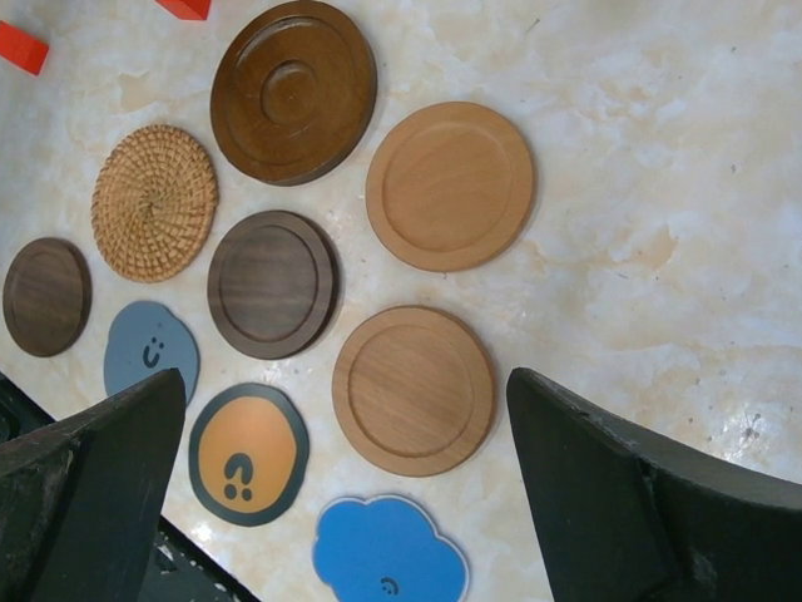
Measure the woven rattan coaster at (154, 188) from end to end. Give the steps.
True span ≈ 10.6 cm
Edges: (131, 280), (175, 128)
Span in pixels = √((175 − 131)² + (280 − 128)²) = 158 px
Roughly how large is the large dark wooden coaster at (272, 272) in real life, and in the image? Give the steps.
True span ≈ 8.8 cm
Edges: (272, 211), (272, 358)
Span in pixels = 358 − 211 = 147 px
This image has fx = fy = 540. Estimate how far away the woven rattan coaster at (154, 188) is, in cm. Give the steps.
Depth = focal length × true span / span in pixels = 540 × 10.6 / 158 = 36.2 cm
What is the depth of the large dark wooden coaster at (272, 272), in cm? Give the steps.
Depth = focal length × true span / span in pixels = 540 × 8.8 / 147 = 32.3 cm
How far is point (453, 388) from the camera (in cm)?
27.9
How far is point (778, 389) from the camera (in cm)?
22.9
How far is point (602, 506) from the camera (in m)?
0.09
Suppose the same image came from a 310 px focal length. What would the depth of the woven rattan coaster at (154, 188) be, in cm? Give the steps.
Depth = focal length × true span / span in pixels = 310 × 10.6 / 158 = 20.8 cm
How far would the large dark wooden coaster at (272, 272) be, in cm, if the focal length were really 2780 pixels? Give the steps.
Depth = focal length × true span / span in pixels = 2780 × 8.8 / 147 = 166.4 cm
